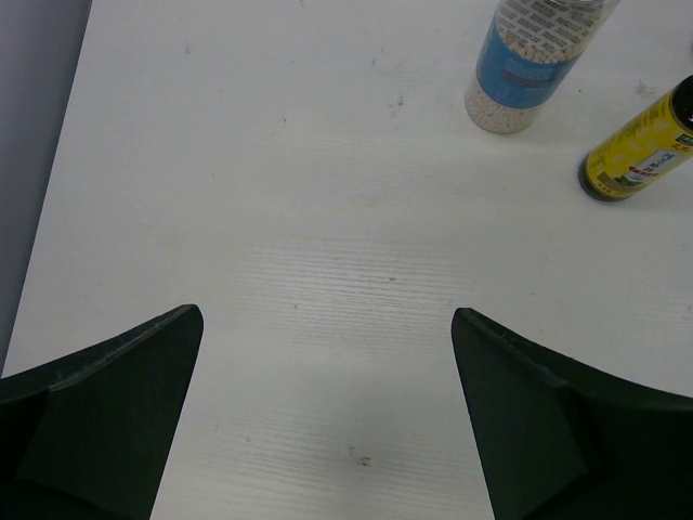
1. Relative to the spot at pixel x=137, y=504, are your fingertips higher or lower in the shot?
Higher
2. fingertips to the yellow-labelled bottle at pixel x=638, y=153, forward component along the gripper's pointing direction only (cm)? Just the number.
13.2
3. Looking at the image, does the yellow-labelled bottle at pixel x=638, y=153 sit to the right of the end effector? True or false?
True
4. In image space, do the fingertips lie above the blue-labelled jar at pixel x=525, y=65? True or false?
False
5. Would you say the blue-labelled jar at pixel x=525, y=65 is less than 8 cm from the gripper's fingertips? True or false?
False
